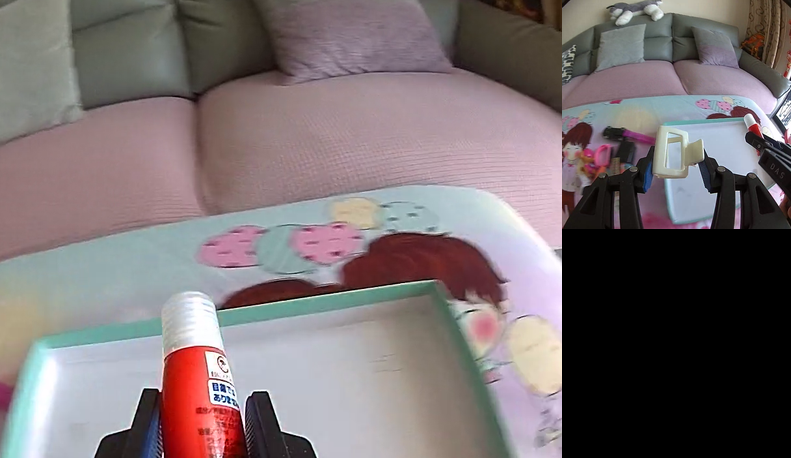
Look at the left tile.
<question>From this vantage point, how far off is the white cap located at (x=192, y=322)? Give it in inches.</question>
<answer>4.7 inches</answer>
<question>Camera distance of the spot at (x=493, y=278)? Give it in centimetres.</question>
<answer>30.4 centimetres</answer>
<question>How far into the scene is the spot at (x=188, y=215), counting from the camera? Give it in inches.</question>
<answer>18.7 inches</answer>
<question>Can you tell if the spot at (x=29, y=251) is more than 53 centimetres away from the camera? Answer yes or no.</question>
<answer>No</answer>
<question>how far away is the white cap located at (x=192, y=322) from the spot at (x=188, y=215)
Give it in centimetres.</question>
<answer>36.7 centimetres</answer>
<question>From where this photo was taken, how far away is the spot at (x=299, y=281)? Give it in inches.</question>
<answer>12.4 inches</answer>
